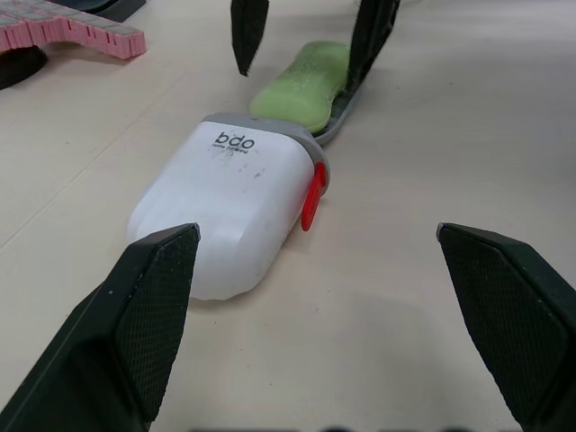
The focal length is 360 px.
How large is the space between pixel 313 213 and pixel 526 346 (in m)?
0.108

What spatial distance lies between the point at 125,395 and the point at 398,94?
0.234 meters

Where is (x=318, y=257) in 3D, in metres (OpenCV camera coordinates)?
(0.013, 0.021, 0.163)

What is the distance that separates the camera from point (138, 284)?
0.215 feet

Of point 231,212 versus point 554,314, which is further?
point 231,212

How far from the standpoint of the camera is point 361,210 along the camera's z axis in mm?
178

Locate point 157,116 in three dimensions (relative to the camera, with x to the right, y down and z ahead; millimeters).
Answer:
(-100, -72, 265)

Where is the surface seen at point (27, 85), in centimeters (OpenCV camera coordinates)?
(-25.8, -12.3, 34.2)

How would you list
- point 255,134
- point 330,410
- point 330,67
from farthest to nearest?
1. point 330,67
2. point 255,134
3. point 330,410

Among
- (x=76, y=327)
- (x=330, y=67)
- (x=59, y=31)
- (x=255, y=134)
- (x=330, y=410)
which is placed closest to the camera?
(x=76, y=327)

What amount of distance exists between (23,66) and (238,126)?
0.309 metres

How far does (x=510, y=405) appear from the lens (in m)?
0.072

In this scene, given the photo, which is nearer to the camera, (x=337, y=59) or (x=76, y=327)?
(x=76, y=327)

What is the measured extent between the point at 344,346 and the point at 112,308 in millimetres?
93

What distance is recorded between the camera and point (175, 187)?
0.498 feet

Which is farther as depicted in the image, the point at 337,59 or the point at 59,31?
the point at 59,31

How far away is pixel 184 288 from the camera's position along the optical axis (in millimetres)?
91

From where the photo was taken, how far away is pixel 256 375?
0.128 metres

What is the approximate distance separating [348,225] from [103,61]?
1.057ft

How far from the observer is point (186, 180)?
153 mm

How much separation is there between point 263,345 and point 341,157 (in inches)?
4.57

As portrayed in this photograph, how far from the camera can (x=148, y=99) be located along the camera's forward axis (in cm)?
28.4

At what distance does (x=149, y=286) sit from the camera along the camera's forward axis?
0.227ft
